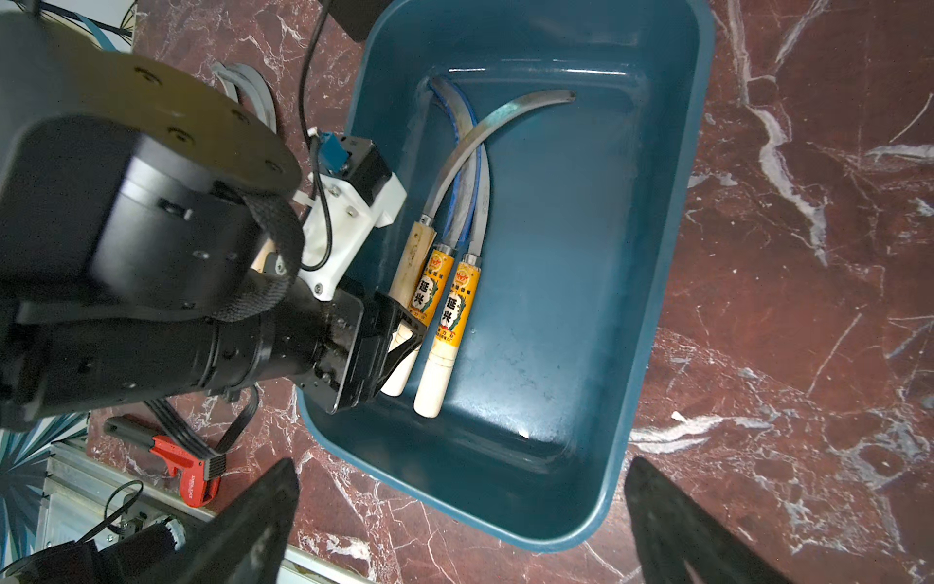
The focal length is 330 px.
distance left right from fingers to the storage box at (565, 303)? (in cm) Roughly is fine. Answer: Right by 9 cm.
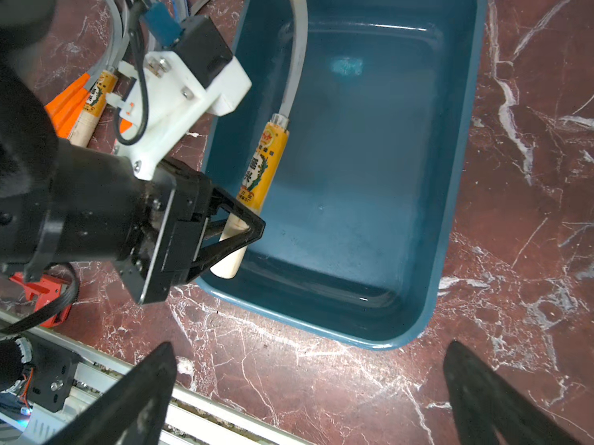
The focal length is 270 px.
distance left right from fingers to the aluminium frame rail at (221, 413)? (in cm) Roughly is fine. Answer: Left by 11 cm.
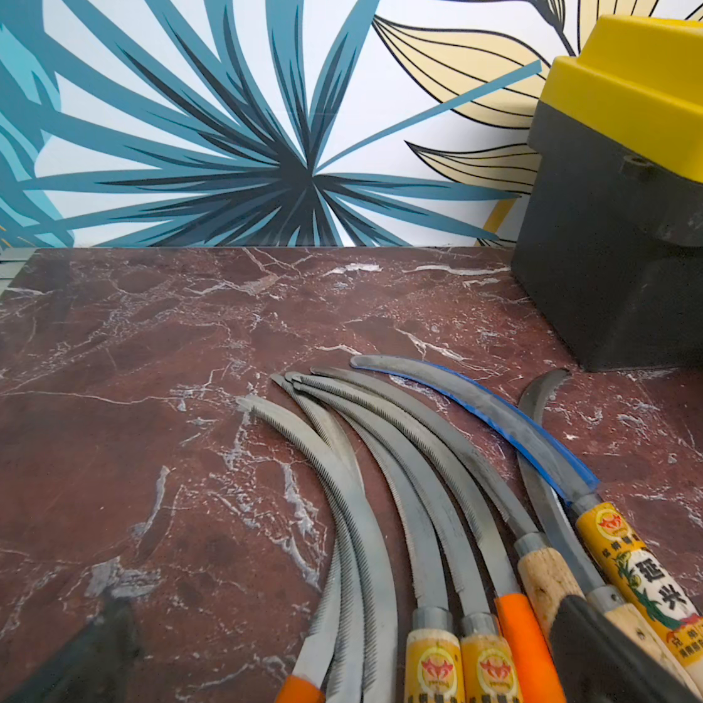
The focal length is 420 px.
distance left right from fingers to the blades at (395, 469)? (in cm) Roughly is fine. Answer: Right by 3 cm.
